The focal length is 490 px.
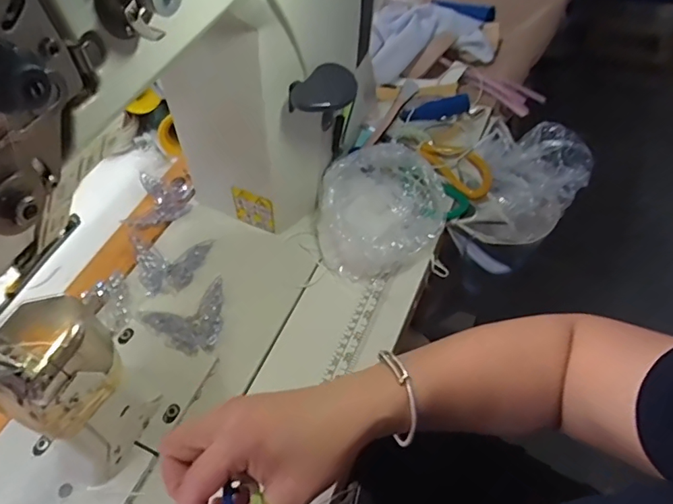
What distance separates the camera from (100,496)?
408mm

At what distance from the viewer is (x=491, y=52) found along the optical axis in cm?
75.5

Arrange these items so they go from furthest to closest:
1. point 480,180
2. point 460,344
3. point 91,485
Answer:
point 480,180
point 91,485
point 460,344

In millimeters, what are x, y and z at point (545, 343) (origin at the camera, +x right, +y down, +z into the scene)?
(153, 67, 361)

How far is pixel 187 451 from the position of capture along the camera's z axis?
29.1cm

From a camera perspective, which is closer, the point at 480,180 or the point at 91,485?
the point at 91,485

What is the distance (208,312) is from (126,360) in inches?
3.48

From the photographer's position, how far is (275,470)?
0.275m

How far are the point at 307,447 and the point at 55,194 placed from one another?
188 millimetres

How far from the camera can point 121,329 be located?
492 mm

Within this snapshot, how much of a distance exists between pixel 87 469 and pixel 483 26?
767mm

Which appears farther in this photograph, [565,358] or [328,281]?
[328,281]

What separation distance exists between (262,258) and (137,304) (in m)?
0.139

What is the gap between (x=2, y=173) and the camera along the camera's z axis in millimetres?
194

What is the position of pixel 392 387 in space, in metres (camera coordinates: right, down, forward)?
(0.036, 0.086, 0.313)

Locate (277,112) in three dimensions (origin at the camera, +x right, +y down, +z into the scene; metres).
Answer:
(-0.051, -0.121, 0.430)

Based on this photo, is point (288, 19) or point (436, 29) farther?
point (436, 29)

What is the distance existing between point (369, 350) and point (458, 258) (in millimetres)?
205

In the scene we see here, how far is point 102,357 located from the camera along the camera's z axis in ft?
1.146

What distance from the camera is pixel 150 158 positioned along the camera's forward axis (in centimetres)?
67.7

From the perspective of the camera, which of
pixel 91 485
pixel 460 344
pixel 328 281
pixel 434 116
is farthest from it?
pixel 434 116

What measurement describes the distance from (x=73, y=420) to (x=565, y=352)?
347 mm

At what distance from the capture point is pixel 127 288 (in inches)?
20.31
